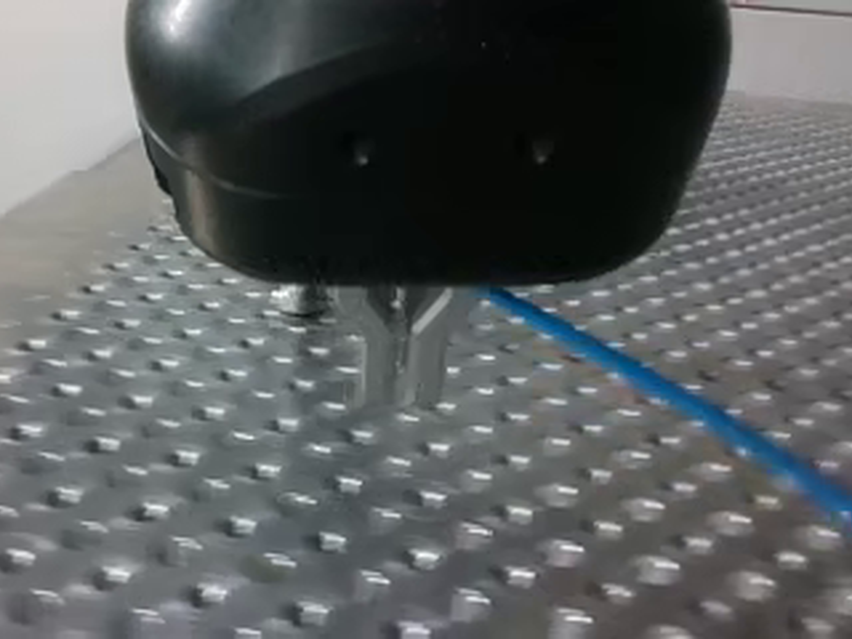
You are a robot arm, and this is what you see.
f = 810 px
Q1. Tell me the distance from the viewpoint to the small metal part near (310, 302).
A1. 26.6 cm.

